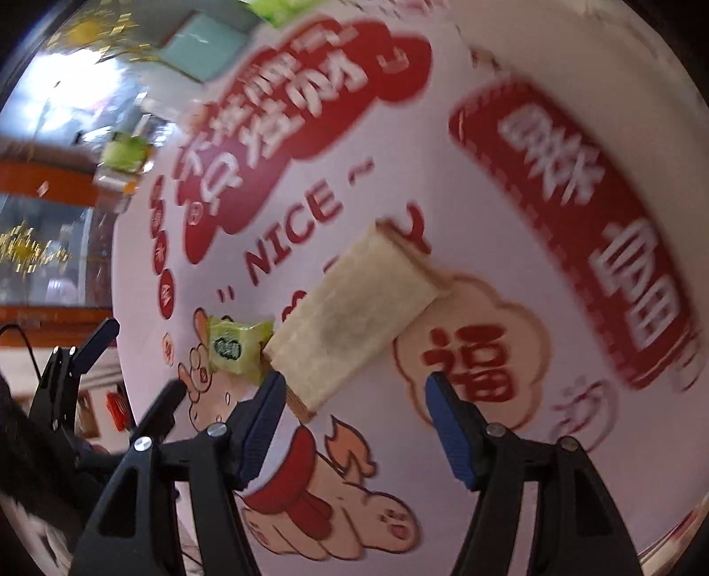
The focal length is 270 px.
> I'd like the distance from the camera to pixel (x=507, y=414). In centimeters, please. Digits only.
11.4
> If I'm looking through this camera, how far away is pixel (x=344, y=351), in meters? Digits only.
0.144
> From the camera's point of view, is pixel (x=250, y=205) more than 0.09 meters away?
Yes
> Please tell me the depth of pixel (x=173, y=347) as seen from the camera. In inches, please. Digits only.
10.0
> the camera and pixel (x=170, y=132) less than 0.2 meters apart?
No
